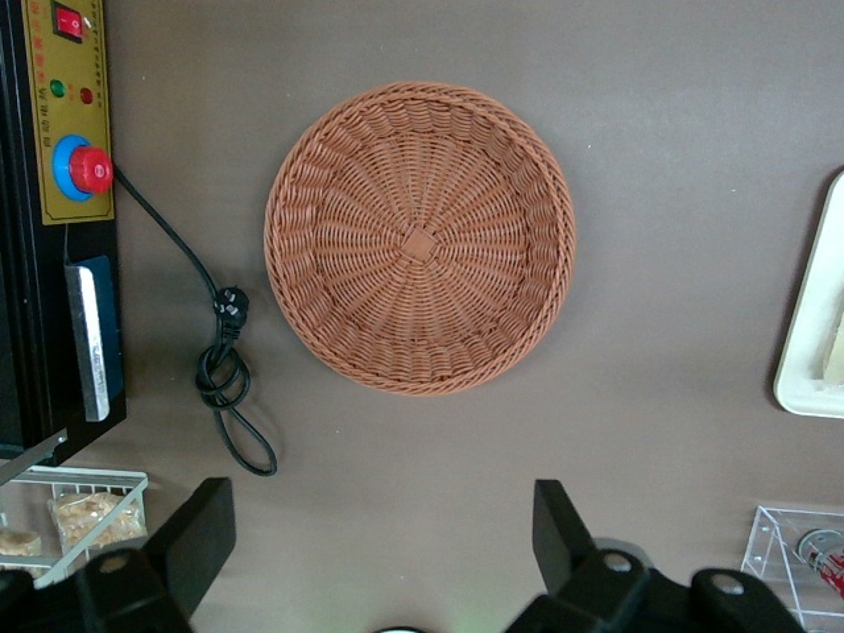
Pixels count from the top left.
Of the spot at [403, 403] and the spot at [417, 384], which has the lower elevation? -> the spot at [403, 403]
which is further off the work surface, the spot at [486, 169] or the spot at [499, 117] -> the spot at [499, 117]
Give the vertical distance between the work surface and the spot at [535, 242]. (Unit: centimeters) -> approx. 2.8 cm
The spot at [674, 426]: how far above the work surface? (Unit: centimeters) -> approx. 0.0 cm
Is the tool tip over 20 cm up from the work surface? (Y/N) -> Y
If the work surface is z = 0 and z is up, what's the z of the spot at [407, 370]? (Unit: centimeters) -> approx. 3.9 cm
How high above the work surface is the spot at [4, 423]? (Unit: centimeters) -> approx. 15.6 cm
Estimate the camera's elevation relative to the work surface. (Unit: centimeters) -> approx. 53.5 cm
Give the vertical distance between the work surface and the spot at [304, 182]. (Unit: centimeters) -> approx. 3.4 cm
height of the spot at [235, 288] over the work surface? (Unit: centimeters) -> approx. 1.7 cm
